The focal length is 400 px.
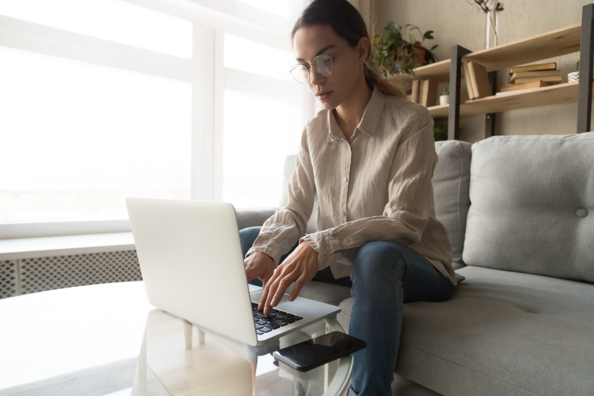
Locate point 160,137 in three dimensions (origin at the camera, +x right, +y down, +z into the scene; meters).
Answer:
(-0.78, -0.35, 2.31)

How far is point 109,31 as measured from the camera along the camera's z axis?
211 centimetres

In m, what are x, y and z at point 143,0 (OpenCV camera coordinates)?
(-0.83, -1.06, 2.17)

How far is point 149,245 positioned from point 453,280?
74 centimetres

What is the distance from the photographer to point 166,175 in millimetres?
2338

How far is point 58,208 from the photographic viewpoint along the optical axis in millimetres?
2008

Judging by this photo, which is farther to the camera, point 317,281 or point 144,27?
point 144,27

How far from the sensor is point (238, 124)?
2648 mm

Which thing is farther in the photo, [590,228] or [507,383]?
[590,228]

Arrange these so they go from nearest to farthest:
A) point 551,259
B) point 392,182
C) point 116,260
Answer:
1. point 392,182
2. point 551,259
3. point 116,260

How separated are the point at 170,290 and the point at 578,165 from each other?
3.69 feet

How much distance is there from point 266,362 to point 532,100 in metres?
2.20

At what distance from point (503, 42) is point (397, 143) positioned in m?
1.93

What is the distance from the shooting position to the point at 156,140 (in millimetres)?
2291

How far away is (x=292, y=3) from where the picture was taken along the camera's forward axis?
9.04 feet

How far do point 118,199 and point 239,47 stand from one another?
1.25 meters

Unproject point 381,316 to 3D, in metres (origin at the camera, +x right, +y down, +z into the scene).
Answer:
(0.16, 0.22, 0.74)

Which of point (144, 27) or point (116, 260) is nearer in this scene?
point (116, 260)

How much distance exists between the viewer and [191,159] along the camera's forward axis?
2.42 metres

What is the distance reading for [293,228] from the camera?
3.47 ft

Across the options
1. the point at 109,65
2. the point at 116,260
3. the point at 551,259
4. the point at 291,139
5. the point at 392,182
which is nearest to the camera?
the point at 392,182

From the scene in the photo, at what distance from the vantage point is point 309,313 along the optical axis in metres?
0.71

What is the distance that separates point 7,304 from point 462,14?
2852 mm
